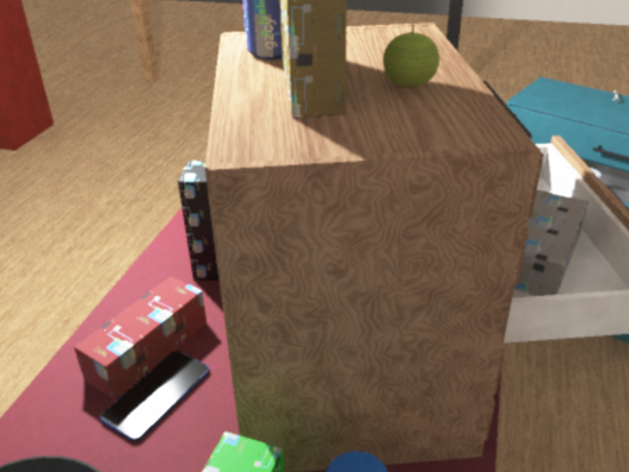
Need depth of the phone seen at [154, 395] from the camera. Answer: The camera sees the phone seen at [154, 395] at a depth of 92.2 cm.
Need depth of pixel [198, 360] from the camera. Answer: The distance between the lens and pixel [198, 360] is 97.8 cm.
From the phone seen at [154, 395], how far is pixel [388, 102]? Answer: The Euclidean distance from the phone seen at [154, 395] to pixel [388, 102] measures 54.1 cm.
